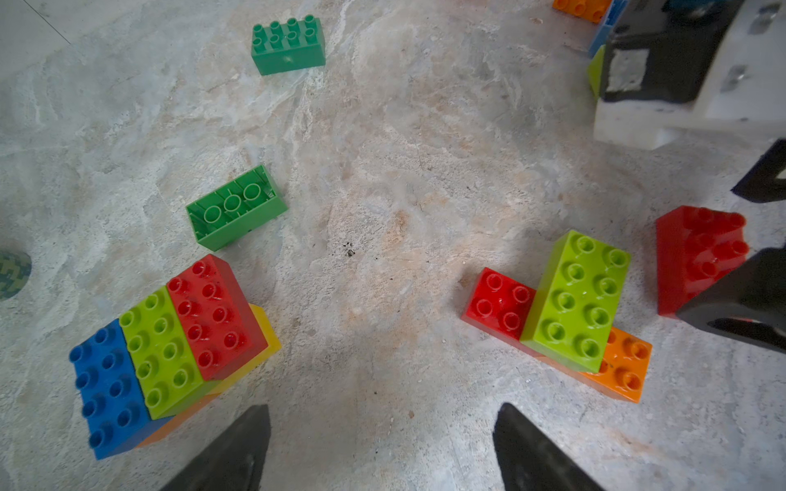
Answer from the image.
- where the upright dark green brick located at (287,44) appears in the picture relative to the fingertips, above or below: Above.
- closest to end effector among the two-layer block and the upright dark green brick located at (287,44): The two-layer block.
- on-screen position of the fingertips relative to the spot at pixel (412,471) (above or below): Above.
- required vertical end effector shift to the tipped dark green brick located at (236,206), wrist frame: Up 1.0 inches.
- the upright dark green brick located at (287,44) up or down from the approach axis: Up.
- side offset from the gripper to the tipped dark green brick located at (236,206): Left 4.3 inches.
